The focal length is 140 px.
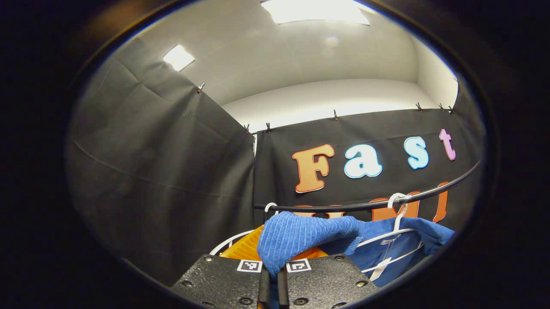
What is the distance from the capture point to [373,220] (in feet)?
1.68

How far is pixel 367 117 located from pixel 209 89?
295.3cm

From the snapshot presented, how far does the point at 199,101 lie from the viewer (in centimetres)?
71.4

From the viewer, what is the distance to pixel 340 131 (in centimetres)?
89.1

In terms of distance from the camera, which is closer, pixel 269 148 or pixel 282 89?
pixel 269 148

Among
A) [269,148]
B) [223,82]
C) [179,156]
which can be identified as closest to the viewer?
[179,156]

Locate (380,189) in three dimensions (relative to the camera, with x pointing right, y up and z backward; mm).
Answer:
(590, -210, -575)

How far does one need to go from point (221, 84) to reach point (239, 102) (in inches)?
30.27

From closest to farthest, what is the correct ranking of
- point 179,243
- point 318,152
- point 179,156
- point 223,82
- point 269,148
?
point 179,243 → point 179,156 → point 318,152 → point 269,148 → point 223,82

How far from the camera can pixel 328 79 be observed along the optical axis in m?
2.20

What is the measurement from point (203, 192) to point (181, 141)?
315mm

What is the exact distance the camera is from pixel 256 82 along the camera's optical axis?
2.41 m

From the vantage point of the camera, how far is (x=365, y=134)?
2.569ft

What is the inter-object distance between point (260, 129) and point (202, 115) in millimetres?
686

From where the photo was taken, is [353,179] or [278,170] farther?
[278,170]

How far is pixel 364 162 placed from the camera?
69.5 cm

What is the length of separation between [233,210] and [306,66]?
8.721 ft

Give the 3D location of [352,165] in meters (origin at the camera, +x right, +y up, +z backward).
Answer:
(0.467, -0.060, -0.726)

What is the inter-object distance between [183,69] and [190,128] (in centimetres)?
235.7

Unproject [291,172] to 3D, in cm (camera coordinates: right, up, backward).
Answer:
(11.5, -11.9, -90.7)

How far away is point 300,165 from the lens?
903 millimetres

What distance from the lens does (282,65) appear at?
194.4cm
